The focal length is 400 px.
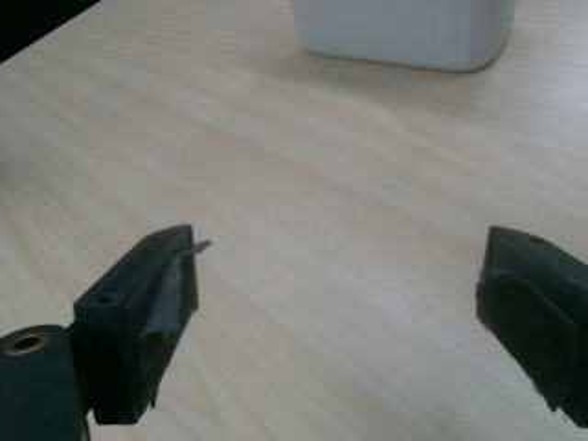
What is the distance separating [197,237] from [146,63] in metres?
0.23

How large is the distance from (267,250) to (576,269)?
15.2 centimetres

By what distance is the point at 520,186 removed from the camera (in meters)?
0.19

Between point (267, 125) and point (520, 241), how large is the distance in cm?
20.9

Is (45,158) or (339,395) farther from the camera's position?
(45,158)

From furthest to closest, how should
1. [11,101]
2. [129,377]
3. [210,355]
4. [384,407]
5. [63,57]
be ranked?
[63,57] → [11,101] → [210,355] → [384,407] → [129,377]

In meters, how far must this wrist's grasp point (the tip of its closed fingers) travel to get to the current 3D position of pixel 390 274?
0.08

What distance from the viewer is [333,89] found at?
27.6 cm

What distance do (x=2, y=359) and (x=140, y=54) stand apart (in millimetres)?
386

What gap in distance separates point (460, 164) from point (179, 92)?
22.6 cm

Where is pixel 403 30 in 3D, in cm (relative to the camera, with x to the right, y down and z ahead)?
(6.8, -11.7, 24.4)

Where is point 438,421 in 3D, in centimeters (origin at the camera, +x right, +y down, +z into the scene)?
(5.3, 7.4, 14.4)

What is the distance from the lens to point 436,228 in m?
0.19

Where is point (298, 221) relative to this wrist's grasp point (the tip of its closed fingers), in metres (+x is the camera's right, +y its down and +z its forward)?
(-0.008, -0.006, 0.103)

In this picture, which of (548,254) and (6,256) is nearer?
(548,254)

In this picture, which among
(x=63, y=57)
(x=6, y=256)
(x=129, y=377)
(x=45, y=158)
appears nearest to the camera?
(x=129, y=377)

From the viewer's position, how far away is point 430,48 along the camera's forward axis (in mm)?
244

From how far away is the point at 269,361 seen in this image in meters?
0.17

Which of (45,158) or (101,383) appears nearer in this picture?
(101,383)

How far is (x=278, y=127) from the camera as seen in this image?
266 millimetres

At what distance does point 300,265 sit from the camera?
0.652 ft

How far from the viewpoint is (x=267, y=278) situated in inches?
7.84

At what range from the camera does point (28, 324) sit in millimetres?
221

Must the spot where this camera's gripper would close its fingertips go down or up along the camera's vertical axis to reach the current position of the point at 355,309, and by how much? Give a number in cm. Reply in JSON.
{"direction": "down", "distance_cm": 3.3}

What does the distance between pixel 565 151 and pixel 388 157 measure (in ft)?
0.29

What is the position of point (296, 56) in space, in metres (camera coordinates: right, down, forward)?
(0.002, -0.129, 0.312)

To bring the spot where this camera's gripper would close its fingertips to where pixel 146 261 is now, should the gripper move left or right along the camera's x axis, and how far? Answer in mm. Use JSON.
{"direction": "left", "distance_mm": 40}
